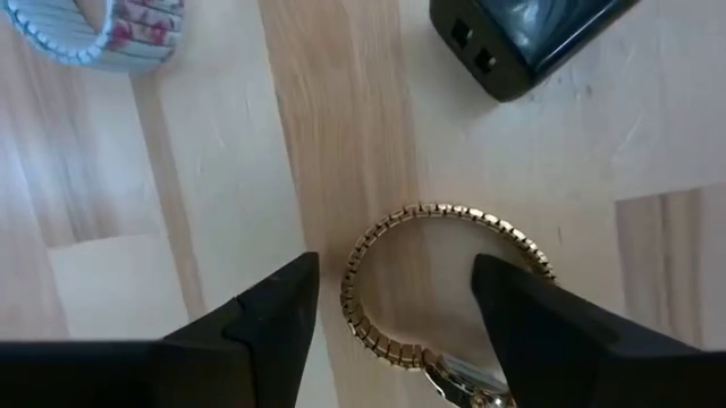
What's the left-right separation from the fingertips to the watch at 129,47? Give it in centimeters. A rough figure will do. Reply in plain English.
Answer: Should be 7 cm to the left.
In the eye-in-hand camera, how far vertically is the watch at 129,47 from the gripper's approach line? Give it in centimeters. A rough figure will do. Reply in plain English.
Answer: Offset is 6 cm up.
